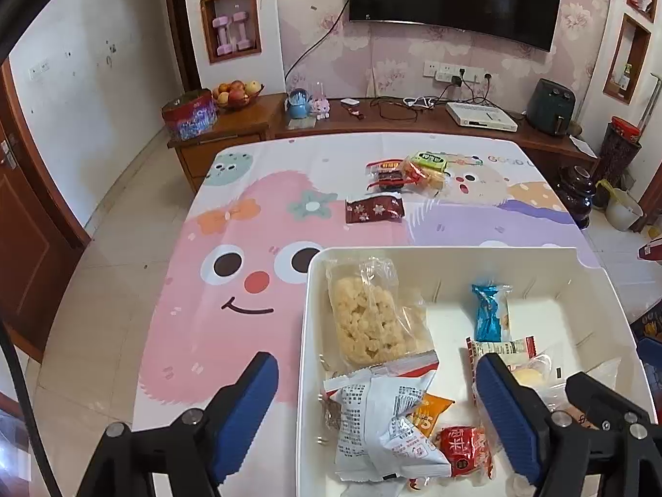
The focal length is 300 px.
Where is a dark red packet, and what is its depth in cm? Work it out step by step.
Location: (376, 209)
Edge pixels: (345, 210), (404, 207)
Apparent span = √((404 − 345)² + (210 − 207)²) = 59 px
Actual span ≈ 8.4 cm
Distance from the camera = focal length × actual span ÷ apparent span = 300 × 8.4 ÷ 59 = 42.7 cm
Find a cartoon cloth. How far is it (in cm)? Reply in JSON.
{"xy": [220, 289], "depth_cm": 34.4}
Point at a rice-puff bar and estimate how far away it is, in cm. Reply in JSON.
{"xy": [368, 314], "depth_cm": 25.8}
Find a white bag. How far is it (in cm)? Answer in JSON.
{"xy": [380, 430], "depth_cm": 18.8}
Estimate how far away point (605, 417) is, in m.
0.09
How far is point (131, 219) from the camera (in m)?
1.40
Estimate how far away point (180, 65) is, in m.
1.84
